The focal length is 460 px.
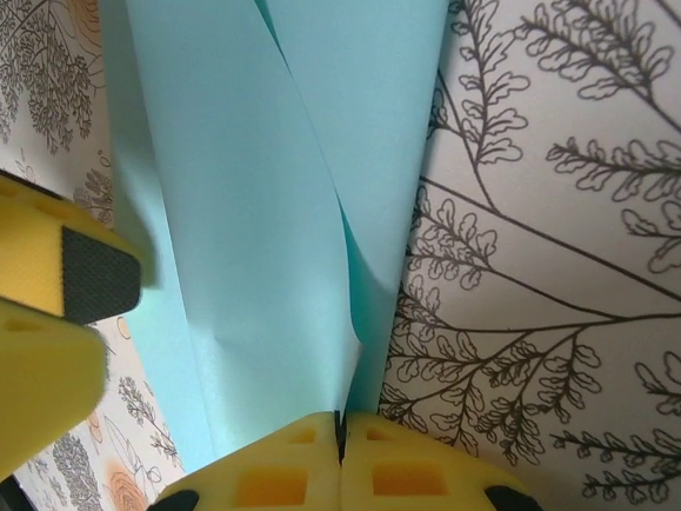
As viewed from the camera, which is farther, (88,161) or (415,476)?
(88,161)

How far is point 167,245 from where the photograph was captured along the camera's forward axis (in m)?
0.120

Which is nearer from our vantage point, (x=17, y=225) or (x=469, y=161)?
(x=469, y=161)

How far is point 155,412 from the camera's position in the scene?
0.493 feet

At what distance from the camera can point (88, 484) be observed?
21.5 centimetres

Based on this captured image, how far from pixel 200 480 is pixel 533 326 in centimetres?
5.2

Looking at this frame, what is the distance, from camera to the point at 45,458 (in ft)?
0.836

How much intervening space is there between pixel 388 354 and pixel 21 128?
0.164m

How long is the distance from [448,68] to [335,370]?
57mm

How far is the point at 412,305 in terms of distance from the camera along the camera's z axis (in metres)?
0.078

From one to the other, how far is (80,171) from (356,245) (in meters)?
0.110

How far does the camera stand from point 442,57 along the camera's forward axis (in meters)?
0.065

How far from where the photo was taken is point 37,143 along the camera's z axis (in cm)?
16.1

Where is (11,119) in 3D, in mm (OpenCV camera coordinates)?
(-125, -51, 171)

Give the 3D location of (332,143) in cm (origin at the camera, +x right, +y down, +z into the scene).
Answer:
(-0.1, -1.9, 7.8)

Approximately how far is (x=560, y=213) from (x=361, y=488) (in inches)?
1.79

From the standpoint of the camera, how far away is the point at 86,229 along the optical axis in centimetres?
12.1

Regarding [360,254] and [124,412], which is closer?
[360,254]

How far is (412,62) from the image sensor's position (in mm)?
66

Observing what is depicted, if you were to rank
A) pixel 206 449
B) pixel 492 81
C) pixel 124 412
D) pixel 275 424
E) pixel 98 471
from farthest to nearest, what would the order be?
pixel 98 471 → pixel 124 412 → pixel 206 449 → pixel 275 424 → pixel 492 81

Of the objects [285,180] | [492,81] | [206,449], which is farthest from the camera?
[206,449]

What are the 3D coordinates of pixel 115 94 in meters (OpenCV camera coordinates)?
(-0.059, -0.042, 0.119)

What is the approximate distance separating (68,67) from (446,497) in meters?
0.148
